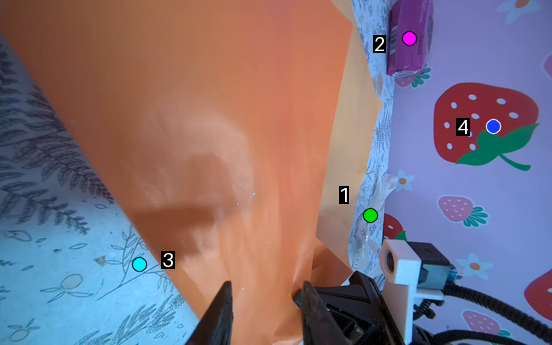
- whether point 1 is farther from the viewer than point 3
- Yes
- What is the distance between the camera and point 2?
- 39.5 cm, roughly.
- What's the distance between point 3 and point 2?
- Around 56.4 cm.
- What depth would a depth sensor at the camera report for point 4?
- It's 43.6 cm away.
